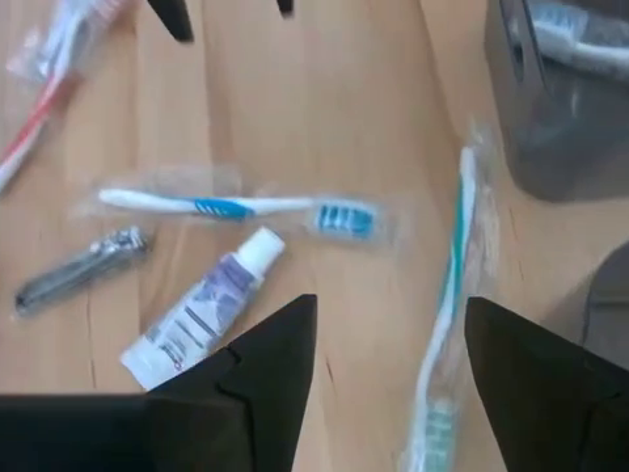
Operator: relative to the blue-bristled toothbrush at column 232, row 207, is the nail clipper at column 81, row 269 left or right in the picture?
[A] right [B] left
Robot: [B]
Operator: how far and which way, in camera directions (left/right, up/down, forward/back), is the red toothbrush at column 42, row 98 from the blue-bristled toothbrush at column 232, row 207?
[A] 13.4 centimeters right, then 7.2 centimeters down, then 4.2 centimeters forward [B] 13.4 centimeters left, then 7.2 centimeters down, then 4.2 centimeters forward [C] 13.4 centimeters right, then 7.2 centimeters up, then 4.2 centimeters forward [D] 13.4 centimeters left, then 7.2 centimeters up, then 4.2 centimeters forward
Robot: [D]
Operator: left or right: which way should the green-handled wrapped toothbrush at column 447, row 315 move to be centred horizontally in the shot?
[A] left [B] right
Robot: [A]
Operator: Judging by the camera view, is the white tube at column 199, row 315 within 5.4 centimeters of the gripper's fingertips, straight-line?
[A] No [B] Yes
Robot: [A]
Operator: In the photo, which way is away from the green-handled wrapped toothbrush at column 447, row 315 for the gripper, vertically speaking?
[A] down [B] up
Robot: [B]
